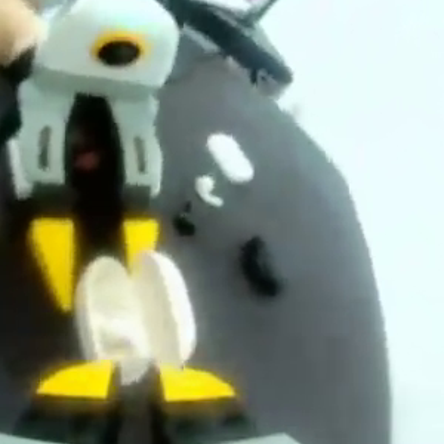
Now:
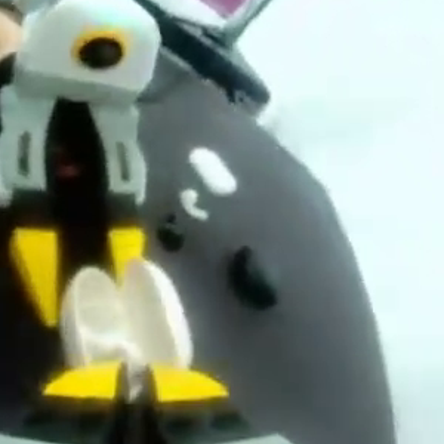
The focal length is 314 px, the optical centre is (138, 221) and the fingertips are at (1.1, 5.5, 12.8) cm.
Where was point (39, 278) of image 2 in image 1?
[55, 269]
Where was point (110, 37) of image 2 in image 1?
[127, 40]
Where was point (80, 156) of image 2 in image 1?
[99, 144]
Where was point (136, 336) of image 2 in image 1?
[146, 327]
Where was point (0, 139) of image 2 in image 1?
[20, 134]
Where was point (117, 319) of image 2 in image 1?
[128, 310]
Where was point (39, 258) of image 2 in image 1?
[56, 249]
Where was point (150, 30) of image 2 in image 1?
[168, 30]
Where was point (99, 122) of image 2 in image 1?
[117, 116]
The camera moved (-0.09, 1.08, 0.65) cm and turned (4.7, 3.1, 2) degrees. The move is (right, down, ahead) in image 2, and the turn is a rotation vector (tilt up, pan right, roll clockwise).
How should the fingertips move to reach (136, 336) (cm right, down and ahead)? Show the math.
In image 1: (146, 327)
Lens distortion: small
Corrected for the turn = (146, 327) rotated by (-4.7, -3.1, -2) degrees = (133, 356)
Parallax in y = 356 - 336 = 20 px
Pixels from centre = 356 - 221 = 135 px
Depth = (focal length * move down - pixels from centre * move ahead) / parallax = (314 * 1.08 - 135 * 0.65) / 20 = (339.12 - 87.75) / 20 = 251.37 / 20 = 12.6 cm
Right of the camera ≈ -0.1 cm
Down from the camera ≈ 4.9 cm
From the fingertips = (right, down, depth) - fingertips = (-0.1, 4.9, 12.6) - (1.1, 5.5, 12.8) = (-1.2, -0.6, -0.2) cm
Between the fingers? yes
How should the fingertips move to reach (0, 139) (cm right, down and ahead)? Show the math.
In image 1: (20, 134)
Lens distortion: large, but it mostly cancels out here
Corrected for the turn = (20, 134) rotated by (-4.7, -3.1, -2) degrees = (0, 164)
Parallax in y = 164 - 139 = 25 px
Pixels from centre = 164 - 221 = -57 px
Depth = (focal length * move down - pixels from centre * move ahead) / parallax = (314 * 1.08 - (-57) * 0.65) / 25 = (339.12 - (-37.05)) / 25 = 376.17 / 25 = 15.0 cm
Right of the camera ≈ -7.2 cm
Down from the camera ≈ -4.3 cm
From the fingertips = (right, down, depth) - fingertips = (-7.2, -4.3, 15.0) - (1.1, 5.5, 12.8) = (-8.3, -9.8, 2.2) cm
Between the fingers? no
